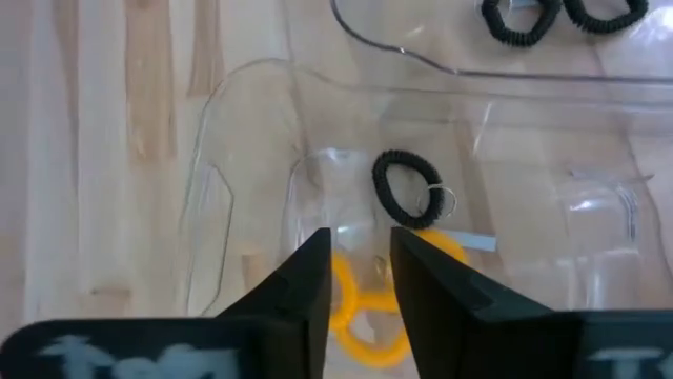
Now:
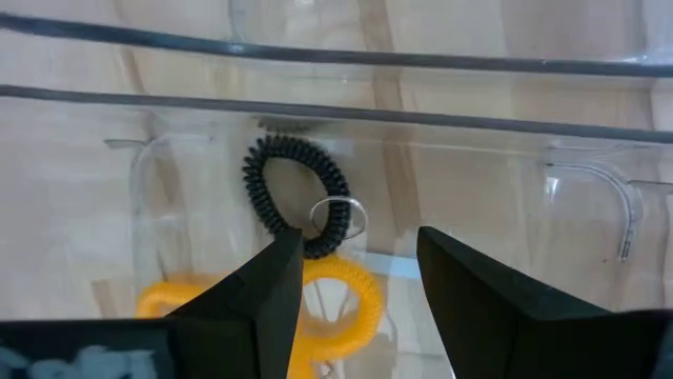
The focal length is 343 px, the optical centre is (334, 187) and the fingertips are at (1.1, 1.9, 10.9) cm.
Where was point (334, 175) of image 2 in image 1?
[434, 173]
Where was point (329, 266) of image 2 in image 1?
[430, 235]
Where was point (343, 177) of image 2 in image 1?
[439, 176]
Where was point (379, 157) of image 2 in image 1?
[462, 164]
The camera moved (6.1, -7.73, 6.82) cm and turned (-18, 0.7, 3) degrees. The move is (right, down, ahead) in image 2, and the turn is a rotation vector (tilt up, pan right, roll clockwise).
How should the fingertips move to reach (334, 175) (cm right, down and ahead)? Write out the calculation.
Match in image 1: (434, 173)
Lens distortion: small
Without the rotation = (434, 173) rotated by (18, -0.7, -3) degrees = (432, 55)
Shift in y = 55 - 175 = -120 px
Pixels from centre = 55 - 187 = -132 px
Depth = (focal length × move down - pixels from centre × move ahead) / shift = (343 × (-7.73) - (-132) × 6.82) / (-120) = (-2651.39 - (-900.24)) / (-120) = -1751.15 / (-120) = 14.6 cm
Right of the camera = (x - centre x) × depth / focal length = (334 - 334) × 14.6 / 343 = 0.0 cm
Down from the camera = (y - centre y) × depth / focal length = (175 - 187) × 14.6 / 343 = -0.5 cm
Offset = (right, down, depth) - fingertips = (0.0, -0.5, 14.6) - (1.1, 1.9, 10.9) = (-1.1, -2.4, 3.7) cm
If I closed now, would that point be between the fingertips? no
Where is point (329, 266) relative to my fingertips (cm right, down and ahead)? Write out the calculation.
Match in image 1: (430, 235)
Lens distortion: small
Without the rotation = (430, 235) rotated by (18, -0.7, -3) degrees = (426, 121)
Shift in y = 121 - 266 = -145 px
Pixels from centre = 121 - 187 = -66 px
Depth = (focal length × move down - pixels from centre × move ahead) / shift = (343 × (-7.73) - (-66) × 6.82) / (-145) = (-2651.39 - (-450.12)) / (-145) = -2201.27 / (-145) = 15.2 cm
Right of the camera = (x - centre x) × depth / focal length = (329 - 334) × 15.2 / 343 = -0.2 cm
Down from the camera = (y - centre y) × depth / focal length = (266 - 187) × 15.2 / 343 = 3.5 cm
Offset = (right, down, depth) - fingertips = (-0.2, 3.5, 15.2) - (1.1, 1.9, 10.9) = (-1.3, 1.6, 4.3) cm
If I closed now, would that point be between the fingertips? no
